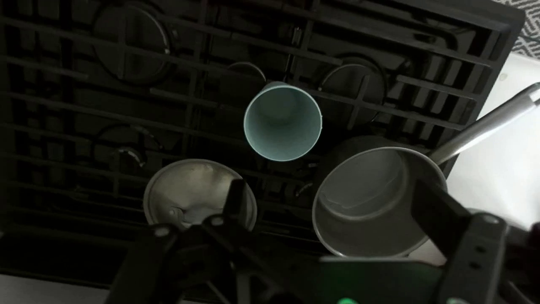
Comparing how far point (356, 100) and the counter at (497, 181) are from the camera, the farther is the counter at (497, 181).
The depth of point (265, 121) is 475 millimeters.
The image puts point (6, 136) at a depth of 501 millimeters.
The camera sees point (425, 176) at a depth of 463 millimeters.
